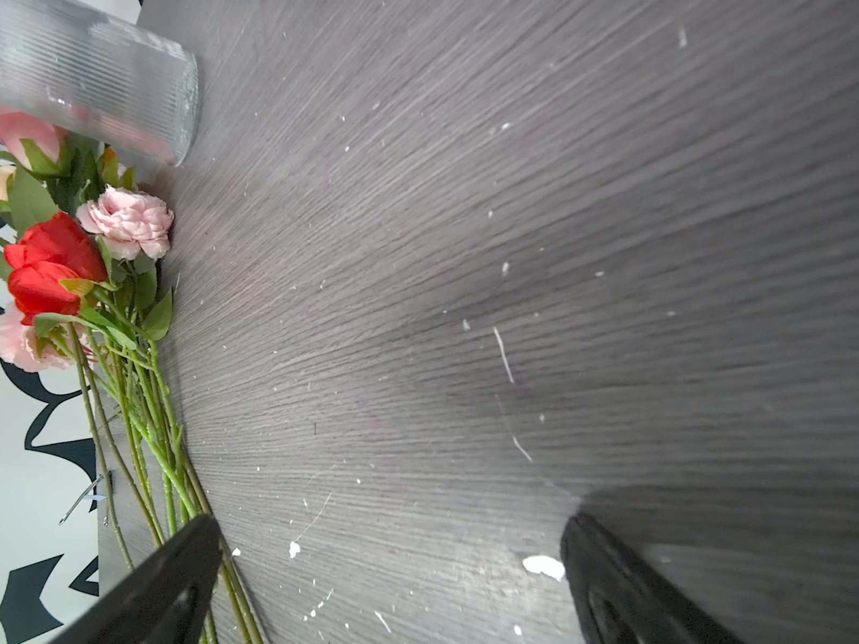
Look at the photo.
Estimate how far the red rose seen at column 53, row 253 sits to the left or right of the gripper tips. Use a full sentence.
The left/right gap between the gripper fingers and the red rose seen at column 53, row 253 measures 25.9 centimeters to the left.

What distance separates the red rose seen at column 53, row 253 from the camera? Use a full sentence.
The red rose seen at column 53, row 253 lies at roughly 27.3 centimeters from the camera.

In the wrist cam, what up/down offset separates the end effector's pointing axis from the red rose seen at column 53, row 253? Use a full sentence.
Viewed through the wrist-mounted camera, the red rose seen at column 53, row 253 is displaced vertically from the gripper's boresight by 1.0 centimeters up.

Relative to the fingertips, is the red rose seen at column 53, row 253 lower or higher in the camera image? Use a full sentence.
In the camera image, the red rose seen at column 53, row 253 appears higher than the fingertips.

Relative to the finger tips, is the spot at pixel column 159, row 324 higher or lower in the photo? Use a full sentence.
In the photo, the spot at pixel column 159, row 324 appears higher than the finger tips.

